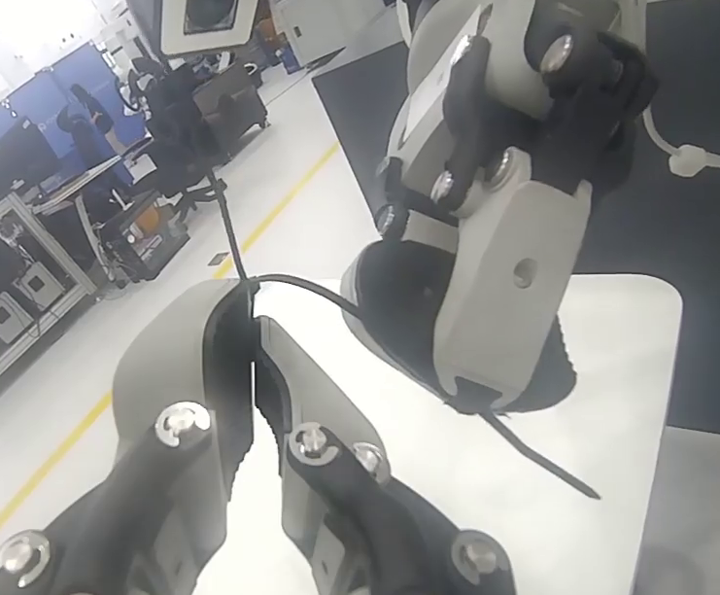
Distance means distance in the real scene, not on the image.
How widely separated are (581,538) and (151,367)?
1.256 feet

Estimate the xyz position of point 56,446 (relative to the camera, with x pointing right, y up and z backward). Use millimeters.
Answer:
(-1449, -721, -1958)

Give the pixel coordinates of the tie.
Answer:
(330, 296)

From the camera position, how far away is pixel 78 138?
346.3 cm

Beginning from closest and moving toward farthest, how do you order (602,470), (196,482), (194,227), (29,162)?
(196,482)
(602,470)
(29,162)
(194,227)

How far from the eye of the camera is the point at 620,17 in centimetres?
13.4

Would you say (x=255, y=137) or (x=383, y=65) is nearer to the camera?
(x=383, y=65)

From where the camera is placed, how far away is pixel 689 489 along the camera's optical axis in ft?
3.30

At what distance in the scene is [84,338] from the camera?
9.156 ft

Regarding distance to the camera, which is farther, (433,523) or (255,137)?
(255,137)

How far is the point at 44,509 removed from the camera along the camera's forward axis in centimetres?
163.7

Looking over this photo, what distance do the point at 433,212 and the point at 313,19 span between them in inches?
228.09

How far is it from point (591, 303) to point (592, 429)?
0.16 m

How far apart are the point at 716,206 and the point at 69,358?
3079 mm

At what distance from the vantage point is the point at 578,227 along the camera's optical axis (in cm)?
11.1

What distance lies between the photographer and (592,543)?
1.194 feet

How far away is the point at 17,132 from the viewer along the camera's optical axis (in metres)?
2.52

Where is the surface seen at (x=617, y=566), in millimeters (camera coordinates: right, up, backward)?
(181, -188, -347)
